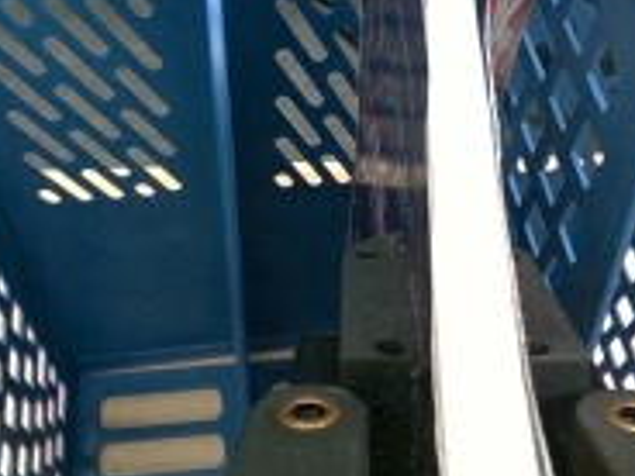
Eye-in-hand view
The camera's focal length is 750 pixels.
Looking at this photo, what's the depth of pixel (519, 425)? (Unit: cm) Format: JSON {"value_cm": 6.6}
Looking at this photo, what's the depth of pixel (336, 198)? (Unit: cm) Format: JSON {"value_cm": 29.1}
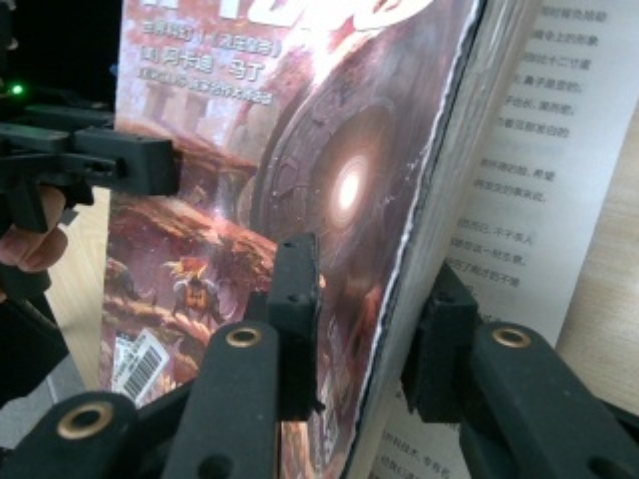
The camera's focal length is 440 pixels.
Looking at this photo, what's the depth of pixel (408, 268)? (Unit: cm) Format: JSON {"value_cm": 7.6}
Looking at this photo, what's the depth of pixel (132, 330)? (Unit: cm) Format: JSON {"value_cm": 20.4}
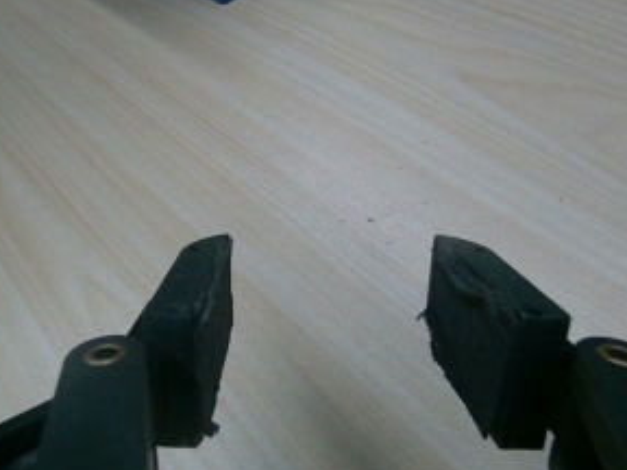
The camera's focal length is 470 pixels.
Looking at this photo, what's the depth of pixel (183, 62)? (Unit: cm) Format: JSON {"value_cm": 24.3}
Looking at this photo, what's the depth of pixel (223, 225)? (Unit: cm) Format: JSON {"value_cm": 18.4}
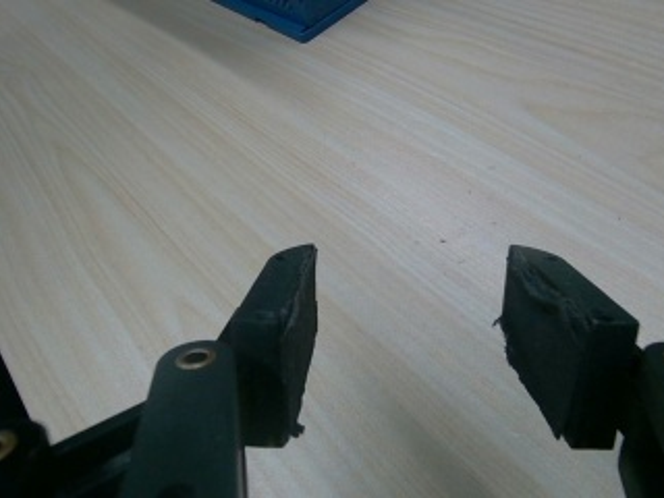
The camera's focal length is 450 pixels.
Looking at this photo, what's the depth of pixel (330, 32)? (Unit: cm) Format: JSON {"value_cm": 28.0}
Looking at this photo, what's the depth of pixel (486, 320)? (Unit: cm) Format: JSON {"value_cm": 15.7}
